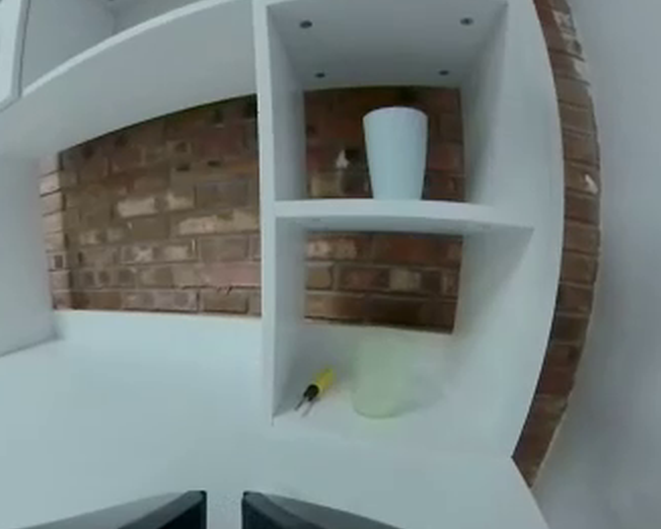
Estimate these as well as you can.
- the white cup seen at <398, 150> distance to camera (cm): 38.8
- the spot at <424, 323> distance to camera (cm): 63.2
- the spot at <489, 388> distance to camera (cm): 36.5
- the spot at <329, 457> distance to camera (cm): 28.4
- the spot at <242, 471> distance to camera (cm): 24.2
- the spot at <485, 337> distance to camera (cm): 40.2
